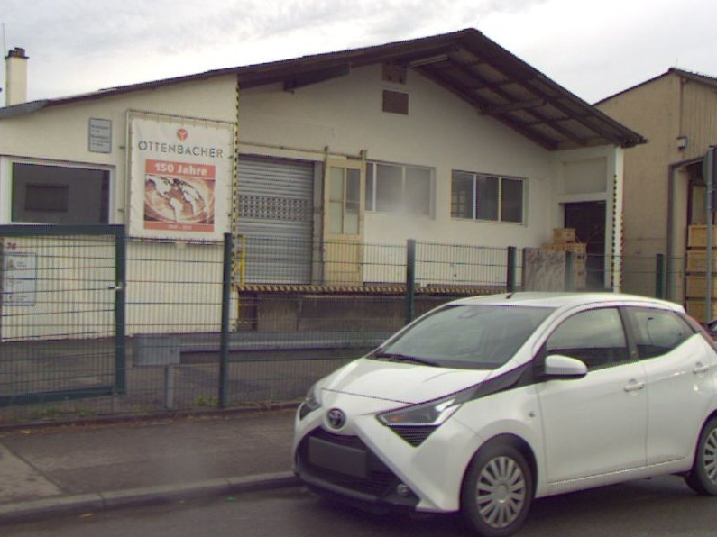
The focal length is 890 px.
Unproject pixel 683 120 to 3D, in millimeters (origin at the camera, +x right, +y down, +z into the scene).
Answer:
(9454, -4231, 28362)

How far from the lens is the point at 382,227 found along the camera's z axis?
74.4 ft

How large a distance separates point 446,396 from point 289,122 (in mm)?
15811

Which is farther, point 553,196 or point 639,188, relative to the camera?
point 639,188

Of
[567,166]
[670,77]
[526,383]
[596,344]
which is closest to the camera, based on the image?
[526,383]

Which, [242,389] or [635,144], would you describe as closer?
[242,389]

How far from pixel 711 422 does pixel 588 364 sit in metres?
1.42

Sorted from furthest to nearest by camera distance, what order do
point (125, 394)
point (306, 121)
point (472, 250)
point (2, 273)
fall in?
point (472, 250) > point (306, 121) > point (2, 273) > point (125, 394)

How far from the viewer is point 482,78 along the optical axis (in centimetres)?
2323

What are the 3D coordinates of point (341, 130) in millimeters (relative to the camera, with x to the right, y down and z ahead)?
(-476, -3226, 21809)

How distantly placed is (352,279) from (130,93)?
246 inches

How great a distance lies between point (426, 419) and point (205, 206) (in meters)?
12.0

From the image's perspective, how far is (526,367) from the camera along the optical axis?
5954 millimetres

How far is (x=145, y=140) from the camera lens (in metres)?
16.0

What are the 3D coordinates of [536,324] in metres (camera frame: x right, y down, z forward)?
(1.15, 0.36, 6.17)

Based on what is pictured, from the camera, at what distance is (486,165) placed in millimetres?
25147

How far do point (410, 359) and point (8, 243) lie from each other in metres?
10.5

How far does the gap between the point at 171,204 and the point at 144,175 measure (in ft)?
2.50

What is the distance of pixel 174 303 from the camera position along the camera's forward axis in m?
16.6

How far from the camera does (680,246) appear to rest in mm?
28612

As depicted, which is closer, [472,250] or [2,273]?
[2,273]

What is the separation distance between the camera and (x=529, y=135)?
26163 mm

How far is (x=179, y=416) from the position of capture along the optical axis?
8306 mm
